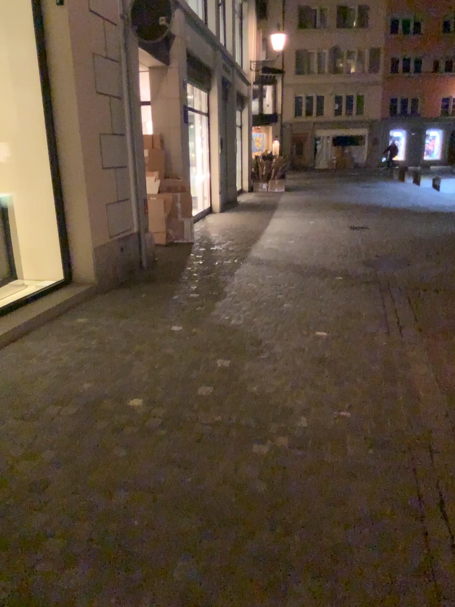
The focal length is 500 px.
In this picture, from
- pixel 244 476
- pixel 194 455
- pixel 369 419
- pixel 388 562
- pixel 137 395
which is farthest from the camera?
pixel 137 395

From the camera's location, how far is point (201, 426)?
2637mm

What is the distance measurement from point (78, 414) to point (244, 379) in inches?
40.8

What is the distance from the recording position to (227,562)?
5.73ft

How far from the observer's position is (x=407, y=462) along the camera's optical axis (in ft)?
7.69

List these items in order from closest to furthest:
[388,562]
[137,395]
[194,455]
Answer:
[388,562] → [194,455] → [137,395]

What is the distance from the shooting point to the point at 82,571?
5.58 ft

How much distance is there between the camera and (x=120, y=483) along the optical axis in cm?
217

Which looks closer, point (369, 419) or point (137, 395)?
point (369, 419)

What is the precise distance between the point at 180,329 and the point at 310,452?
188cm

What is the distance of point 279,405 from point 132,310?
2071mm

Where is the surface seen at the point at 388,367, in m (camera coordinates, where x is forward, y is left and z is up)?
(3.36, -1.09, -0.48)

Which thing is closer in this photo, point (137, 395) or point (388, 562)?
point (388, 562)

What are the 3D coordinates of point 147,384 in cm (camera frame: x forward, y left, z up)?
(311, 50, -54)

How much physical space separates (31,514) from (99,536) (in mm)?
325

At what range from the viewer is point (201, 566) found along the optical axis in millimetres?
1725

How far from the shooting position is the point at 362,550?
1.81 meters

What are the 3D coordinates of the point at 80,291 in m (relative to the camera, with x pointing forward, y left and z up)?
(4.93, 1.44, 0.05)

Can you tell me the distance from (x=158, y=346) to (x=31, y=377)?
36.4 inches

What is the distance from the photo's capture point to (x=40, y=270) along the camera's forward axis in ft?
16.0

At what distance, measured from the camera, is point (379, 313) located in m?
4.50

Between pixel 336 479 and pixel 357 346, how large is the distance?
1.65m
